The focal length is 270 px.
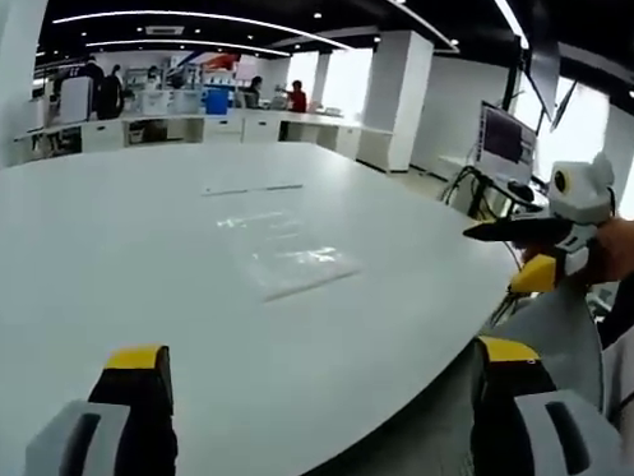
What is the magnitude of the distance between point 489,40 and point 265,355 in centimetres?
499.5

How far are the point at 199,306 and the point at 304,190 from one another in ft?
1.549

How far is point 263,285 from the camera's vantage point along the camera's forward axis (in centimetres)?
36.2

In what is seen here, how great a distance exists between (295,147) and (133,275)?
3.320 ft

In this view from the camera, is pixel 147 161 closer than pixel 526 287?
No

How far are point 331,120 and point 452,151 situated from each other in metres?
2.476

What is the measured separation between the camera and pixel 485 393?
6.5cm

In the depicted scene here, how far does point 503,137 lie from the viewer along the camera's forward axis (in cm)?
75.8

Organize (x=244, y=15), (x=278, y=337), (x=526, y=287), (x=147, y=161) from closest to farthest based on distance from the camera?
(x=526, y=287)
(x=278, y=337)
(x=147, y=161)
(x=244, y=15)

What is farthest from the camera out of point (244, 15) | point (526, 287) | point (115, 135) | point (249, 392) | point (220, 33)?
point (220, 33)

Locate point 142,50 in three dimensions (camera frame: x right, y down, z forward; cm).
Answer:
(-416.4, -431.6, 420.9)

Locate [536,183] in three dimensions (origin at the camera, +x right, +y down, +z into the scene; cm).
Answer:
(145.1, -33.6, 132.8)

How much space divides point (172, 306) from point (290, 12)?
552.3 cm

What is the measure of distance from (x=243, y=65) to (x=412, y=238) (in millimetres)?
6210

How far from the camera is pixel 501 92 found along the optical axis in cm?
327.8

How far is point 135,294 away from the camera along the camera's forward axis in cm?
28.9

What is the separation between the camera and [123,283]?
0.295 metres

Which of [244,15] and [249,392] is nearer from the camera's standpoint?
[249,392]

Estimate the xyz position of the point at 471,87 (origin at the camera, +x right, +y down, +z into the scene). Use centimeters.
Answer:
(272.5, -260.0, 365.1)

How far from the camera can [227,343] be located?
265 millimetres

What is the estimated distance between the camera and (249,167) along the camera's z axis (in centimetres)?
82.3

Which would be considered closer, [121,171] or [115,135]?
[121,171]

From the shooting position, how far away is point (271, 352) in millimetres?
268
